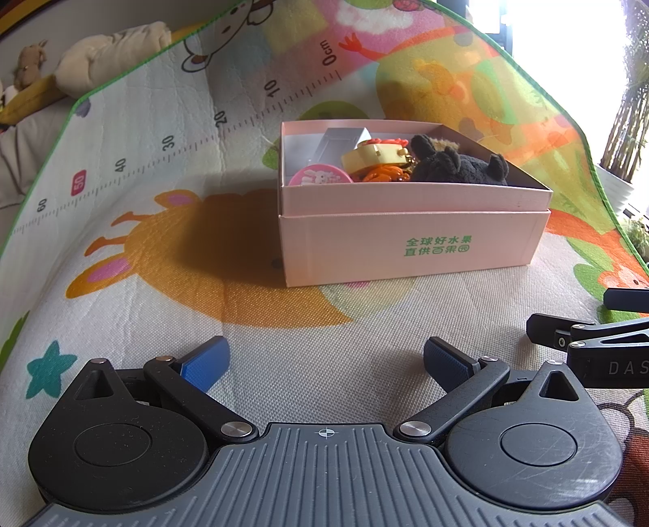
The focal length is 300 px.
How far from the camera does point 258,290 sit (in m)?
0.195

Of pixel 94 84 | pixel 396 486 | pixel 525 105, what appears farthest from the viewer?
pixel 94 84

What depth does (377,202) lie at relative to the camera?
0.165 meters

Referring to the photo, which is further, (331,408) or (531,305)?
(531,305)

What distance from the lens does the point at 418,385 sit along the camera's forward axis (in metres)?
0.140

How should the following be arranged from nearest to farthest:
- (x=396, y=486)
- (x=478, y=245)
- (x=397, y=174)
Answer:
(x=396, y=486)
(x=478, y=245)
(x=397, y=174)

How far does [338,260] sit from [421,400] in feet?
0.311

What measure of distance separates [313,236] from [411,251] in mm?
64

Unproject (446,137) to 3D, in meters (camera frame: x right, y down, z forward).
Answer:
(0.141, -0.151, 0.309)

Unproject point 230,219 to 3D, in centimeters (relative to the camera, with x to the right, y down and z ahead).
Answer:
(-8.6, -4.4, 26.5)

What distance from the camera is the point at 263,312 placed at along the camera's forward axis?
180 mm

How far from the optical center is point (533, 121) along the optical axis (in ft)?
1.124

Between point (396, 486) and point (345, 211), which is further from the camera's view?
point (345, 211)

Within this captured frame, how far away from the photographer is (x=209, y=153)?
1.381 ft

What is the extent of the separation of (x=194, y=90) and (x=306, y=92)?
222 millimetres

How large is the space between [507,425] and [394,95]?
1.357ft

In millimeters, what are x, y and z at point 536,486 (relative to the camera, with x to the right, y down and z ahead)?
(40, 41, 35)

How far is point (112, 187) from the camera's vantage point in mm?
412

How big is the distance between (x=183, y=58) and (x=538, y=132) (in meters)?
0.644

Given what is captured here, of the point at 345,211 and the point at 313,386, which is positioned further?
the point at 345,211

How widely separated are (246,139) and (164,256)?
0.281 metres

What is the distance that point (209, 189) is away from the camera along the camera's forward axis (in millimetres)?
321

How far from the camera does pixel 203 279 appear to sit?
0.199 m
